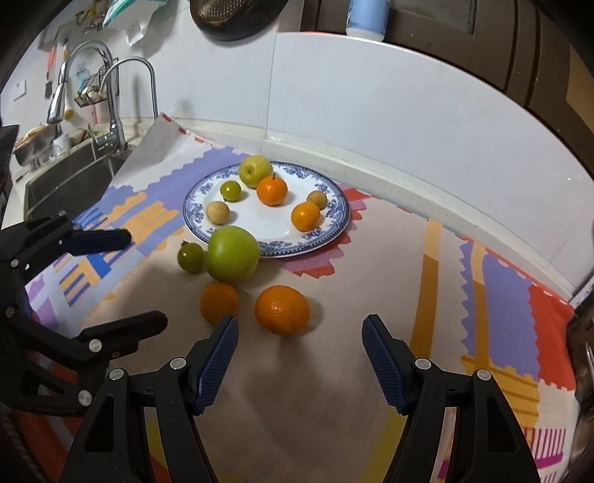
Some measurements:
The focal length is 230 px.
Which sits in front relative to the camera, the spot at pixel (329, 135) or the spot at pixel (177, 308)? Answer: the spot at pixel (177, 308)
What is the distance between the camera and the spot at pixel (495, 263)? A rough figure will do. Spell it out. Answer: twenty-seven centimetres
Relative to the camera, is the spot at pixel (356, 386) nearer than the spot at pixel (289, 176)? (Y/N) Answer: Y
